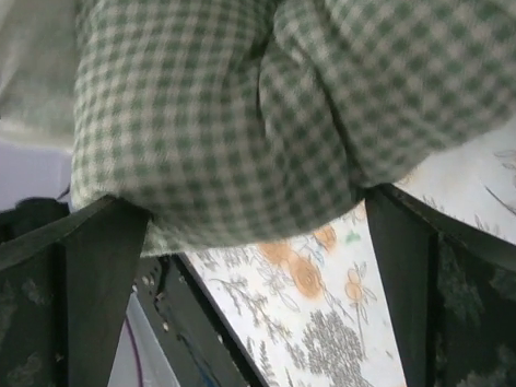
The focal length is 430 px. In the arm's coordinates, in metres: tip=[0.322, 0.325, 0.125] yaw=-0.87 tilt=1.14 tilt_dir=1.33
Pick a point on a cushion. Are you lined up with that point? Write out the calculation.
Cushion: pixel (288, 54)
Going straight down, the gripper lands at: (254, 190)
Offset right in the picture ≈ 0.020 m
Offset up in the picture ≈ 0.045 m
Picture right, in the arm's axes = (cos(yaw), sin(yaw)) = (cos(-0.87), sin(-0.87)) = (0.645, -0.764)
Picture up, in the arm's axes = (-sin(yaw), cos(yaw)) = (0.764, 0.645)
Move = offset right * picture right + offset up * picture up = 0.020 * (0.645, -0.764) + 0.045 * (0.764, 0.645) = (0.047, 0.014) m
Target = tip + move = (0.322, 0.325) + (0.047, 0.014) = (0.369, 0.339) m
Distance to move = sqrt(0.047^2 + 0.014^2) = 0.049 m
Lined up (within 0.02 m)? 0.049 >= 0.02, so no
